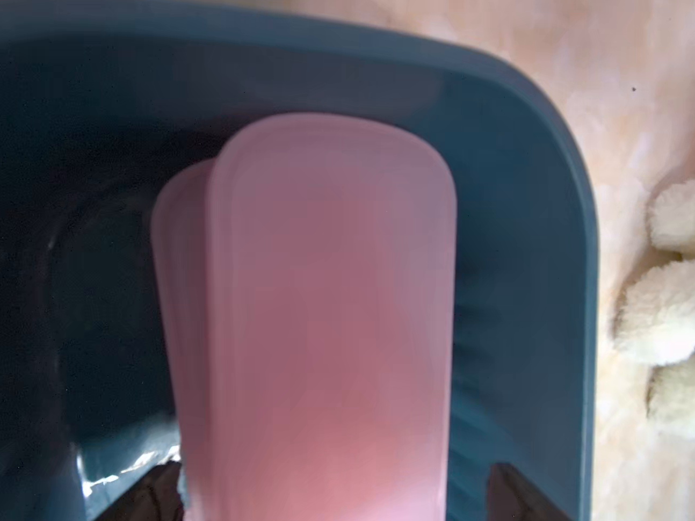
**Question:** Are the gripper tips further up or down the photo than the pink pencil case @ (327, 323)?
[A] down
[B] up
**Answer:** [A] down

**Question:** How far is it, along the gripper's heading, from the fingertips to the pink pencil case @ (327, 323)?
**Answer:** 2.1 centimetres

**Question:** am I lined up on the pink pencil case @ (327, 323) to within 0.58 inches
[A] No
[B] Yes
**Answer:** [A] No

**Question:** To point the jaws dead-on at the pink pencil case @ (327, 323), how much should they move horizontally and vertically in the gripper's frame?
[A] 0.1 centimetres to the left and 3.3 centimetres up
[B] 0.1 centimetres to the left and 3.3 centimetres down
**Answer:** [A] 0.1 centimetres to the left and 3.3 centimetres up

